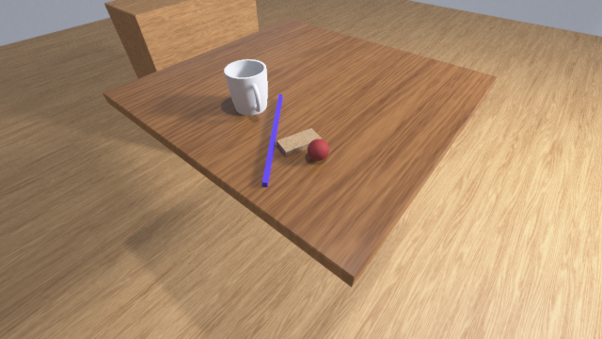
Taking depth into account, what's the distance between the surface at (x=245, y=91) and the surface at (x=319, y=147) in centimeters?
20.8
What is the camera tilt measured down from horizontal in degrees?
45
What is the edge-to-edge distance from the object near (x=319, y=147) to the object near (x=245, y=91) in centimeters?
14.3
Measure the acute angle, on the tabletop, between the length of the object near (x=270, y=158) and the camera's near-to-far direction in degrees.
3
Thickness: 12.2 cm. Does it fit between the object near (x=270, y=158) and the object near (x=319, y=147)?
No
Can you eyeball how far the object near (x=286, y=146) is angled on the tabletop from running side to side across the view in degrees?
30
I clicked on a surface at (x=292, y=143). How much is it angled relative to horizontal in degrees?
1
